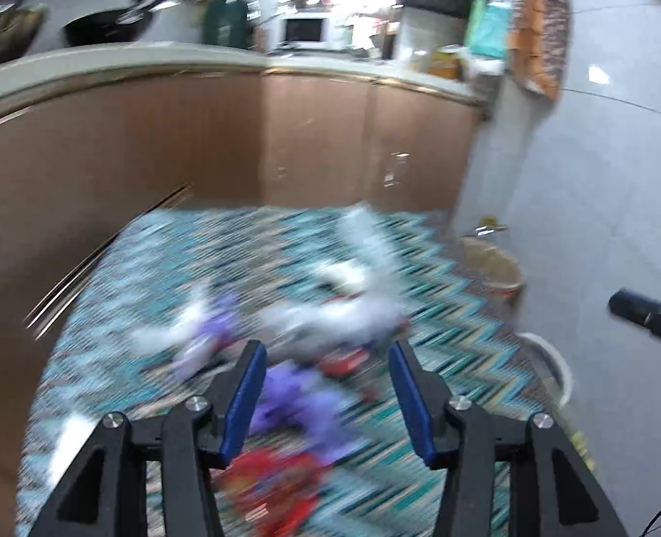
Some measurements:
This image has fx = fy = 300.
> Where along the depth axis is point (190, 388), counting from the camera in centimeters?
~23.7 cm
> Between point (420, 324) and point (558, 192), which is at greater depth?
point (558, 192)
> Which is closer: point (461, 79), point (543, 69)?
point (543, 69)
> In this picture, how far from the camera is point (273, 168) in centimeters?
~129.0 cm
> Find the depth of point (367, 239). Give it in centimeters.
~48.8 cm
